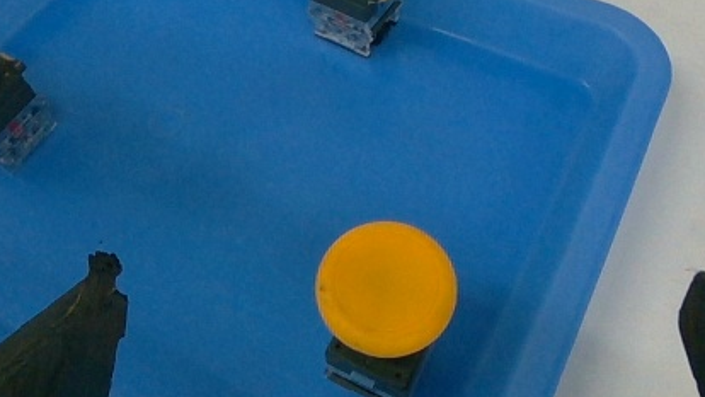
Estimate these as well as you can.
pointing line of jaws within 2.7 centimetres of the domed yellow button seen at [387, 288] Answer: nope
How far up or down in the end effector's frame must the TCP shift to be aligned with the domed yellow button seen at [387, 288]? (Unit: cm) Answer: down 5.5 centimetres
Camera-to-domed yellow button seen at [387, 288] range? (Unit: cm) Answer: approximately 18.3 centimetres
